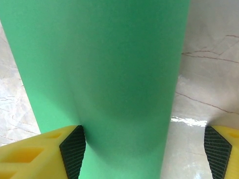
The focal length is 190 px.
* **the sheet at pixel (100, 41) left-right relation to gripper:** left
